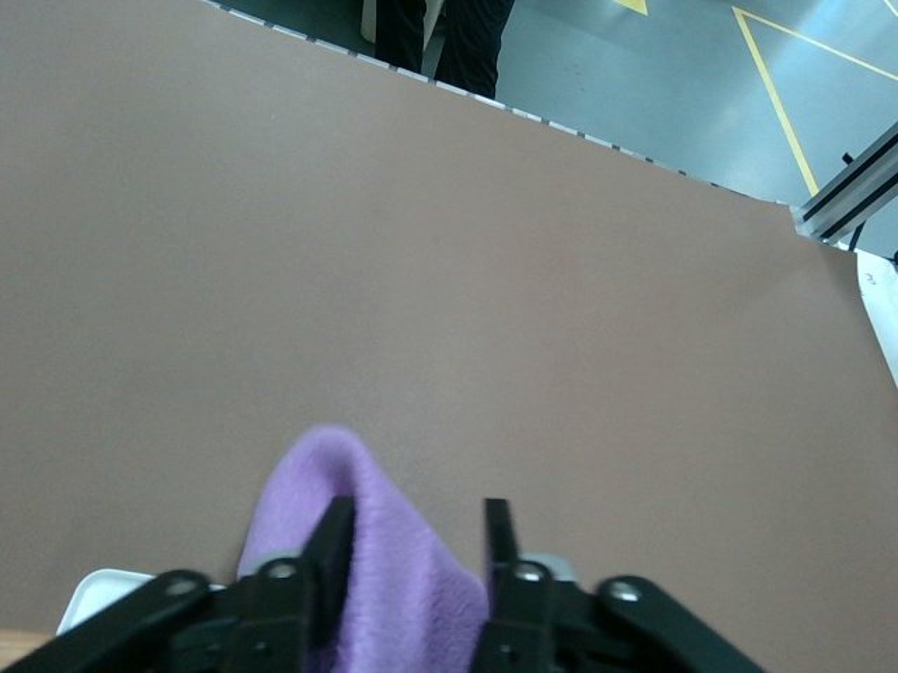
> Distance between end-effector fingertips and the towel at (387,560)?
I estimate 0.015 m.
